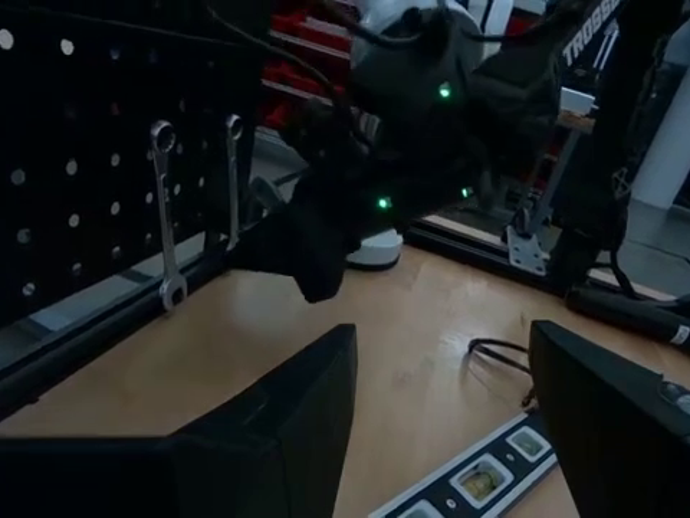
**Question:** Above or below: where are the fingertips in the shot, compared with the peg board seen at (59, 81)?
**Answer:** The fingertips appear below the peg board seen at (59, 81) in the shot.

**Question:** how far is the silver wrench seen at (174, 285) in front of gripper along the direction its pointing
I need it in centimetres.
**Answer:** 23.2 centimetres forward.

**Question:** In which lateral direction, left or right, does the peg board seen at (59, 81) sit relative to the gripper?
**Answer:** From what I can see, left.

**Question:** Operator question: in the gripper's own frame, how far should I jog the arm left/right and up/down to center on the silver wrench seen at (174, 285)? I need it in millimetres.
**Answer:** It's 184 millimetres left and 82 millimetres down in the gripper's frame.

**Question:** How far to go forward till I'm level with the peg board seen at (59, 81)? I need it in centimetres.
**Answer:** That'd be 15.7 centimetres.

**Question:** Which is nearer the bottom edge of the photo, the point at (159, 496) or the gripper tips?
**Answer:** The point at (159, 496) is nearer the bottom of the photo than the gripper tips.

